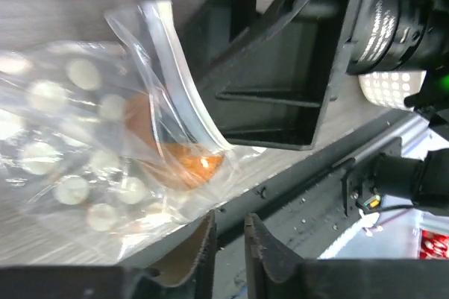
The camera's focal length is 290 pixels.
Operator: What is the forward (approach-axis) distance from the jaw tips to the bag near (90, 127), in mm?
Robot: 57 mm
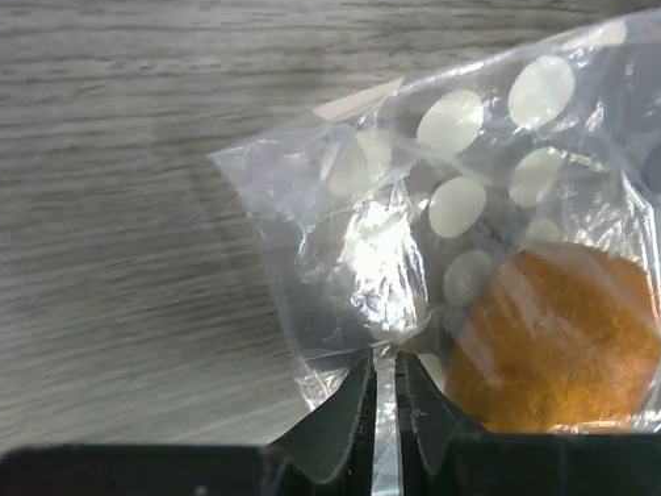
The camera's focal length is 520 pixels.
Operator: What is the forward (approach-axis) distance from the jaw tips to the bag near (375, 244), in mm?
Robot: 15 mm
